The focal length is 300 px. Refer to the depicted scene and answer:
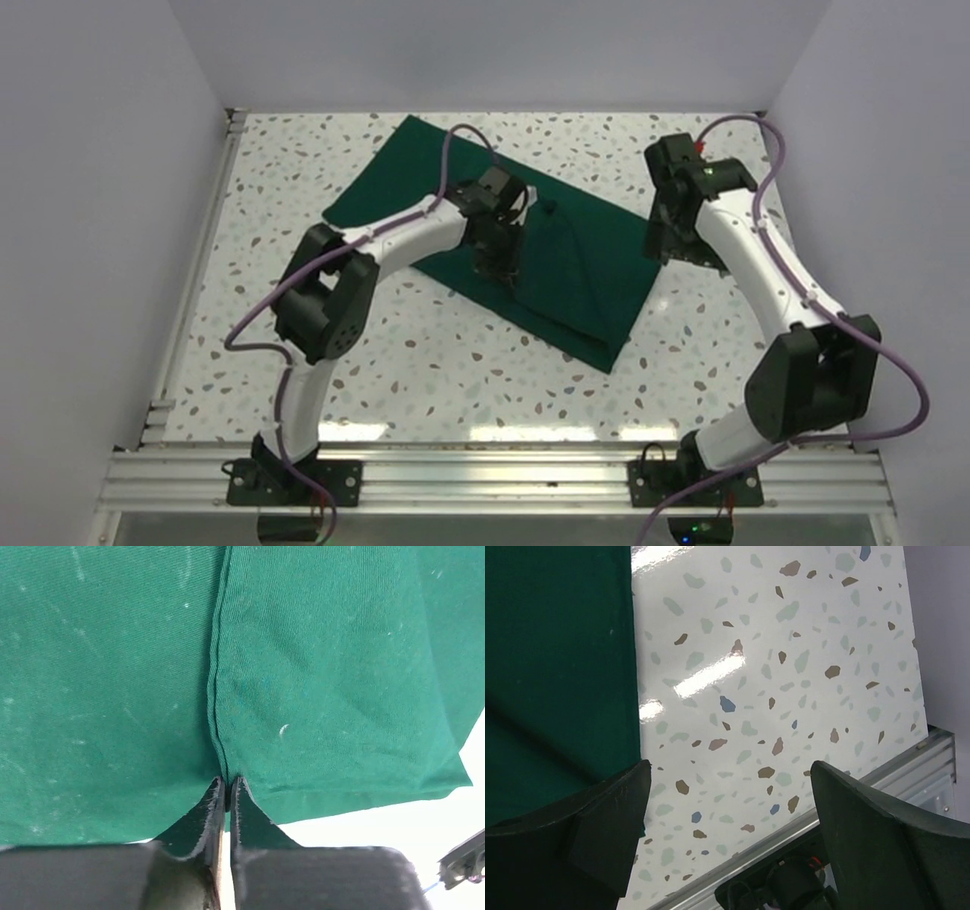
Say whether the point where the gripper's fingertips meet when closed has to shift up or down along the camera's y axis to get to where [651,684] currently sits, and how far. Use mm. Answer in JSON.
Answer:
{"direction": "up", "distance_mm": 63}

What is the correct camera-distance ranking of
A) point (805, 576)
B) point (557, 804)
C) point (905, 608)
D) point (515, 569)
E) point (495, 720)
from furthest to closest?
1. point (905, 608)
2. point (805, 576)
3. point (495, 720)
4. point (515, 569)
5. point (557, 804)

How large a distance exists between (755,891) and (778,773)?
177mm

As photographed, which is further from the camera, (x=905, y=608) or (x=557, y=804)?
(x=905, y=608)

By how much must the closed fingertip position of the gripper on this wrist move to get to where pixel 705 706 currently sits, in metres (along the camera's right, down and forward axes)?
(-0.027, -0.044, 0.150)

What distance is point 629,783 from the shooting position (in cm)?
11.9

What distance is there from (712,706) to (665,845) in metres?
0.18

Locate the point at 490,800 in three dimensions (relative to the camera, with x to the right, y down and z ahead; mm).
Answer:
(-222, 62, 268)

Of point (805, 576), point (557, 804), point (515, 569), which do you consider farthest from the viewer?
point (805, 576)

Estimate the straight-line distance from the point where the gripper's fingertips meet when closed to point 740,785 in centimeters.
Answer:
20.5

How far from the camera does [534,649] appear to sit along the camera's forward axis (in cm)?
23.6

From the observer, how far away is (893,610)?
0.32 meters

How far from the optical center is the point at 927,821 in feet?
0.24

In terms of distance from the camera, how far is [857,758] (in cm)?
38.8

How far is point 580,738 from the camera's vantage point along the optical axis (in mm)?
272

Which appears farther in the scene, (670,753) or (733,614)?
(670,753)

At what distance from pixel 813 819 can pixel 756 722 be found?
175 mm

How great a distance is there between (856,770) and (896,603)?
20.5 centimetres

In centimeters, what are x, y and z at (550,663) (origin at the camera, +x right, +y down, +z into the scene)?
(-15.1, -5.7, 24.3)

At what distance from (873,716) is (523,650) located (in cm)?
36.9

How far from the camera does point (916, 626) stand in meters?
0.36

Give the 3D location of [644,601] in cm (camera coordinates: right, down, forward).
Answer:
(-7.5, -11.0, 24.8)

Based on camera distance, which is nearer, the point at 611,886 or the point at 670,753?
the point at 611,886

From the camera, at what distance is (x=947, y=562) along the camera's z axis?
0.30 metres

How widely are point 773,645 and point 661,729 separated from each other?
0.14m

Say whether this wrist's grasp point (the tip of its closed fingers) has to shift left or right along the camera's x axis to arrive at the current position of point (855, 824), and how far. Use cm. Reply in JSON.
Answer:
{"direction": "right", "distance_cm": 4.2}

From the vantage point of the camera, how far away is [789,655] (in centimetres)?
30.6
